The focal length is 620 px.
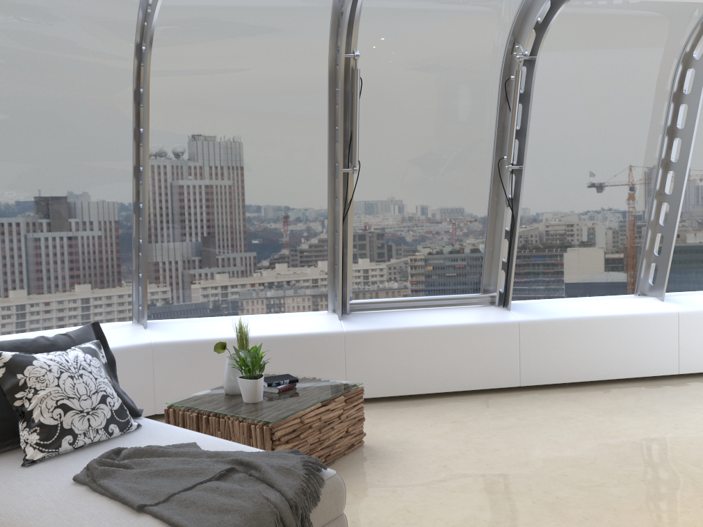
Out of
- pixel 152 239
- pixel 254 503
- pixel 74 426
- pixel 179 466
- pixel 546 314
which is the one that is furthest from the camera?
pixel 546 314

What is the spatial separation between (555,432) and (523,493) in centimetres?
109

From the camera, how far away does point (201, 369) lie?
4.95 metres

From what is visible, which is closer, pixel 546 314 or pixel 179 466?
pixel 179 466

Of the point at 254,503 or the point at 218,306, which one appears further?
the point at 218,306

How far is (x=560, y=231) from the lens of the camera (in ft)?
18.9

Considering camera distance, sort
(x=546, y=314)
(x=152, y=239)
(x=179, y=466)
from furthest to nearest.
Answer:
(x=546, y=314) > (x=152, y=239) > (x=179, y=466)

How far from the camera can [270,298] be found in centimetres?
550

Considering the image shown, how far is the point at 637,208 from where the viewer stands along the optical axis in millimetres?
5809

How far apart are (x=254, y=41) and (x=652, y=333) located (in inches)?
168

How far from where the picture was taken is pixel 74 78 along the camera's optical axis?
14.6 feet

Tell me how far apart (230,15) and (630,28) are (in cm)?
324

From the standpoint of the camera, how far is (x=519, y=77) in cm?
491

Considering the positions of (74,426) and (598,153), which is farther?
(598,153)

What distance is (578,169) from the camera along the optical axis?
5579 millimetres

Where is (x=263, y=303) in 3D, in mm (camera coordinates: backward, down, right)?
(-5498, 357, -788)

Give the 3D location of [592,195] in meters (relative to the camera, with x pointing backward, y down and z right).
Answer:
(-5.69, -0.62, 2.22)

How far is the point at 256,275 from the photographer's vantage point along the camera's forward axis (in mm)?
5404

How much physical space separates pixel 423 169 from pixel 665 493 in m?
3.08

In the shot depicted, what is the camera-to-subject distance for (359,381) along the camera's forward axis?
517 centimetres

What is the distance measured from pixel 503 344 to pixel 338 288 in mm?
1509

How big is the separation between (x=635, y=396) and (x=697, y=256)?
5.99ft

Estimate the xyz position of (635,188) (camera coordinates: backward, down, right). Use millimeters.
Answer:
(-5734, -701, 2642)
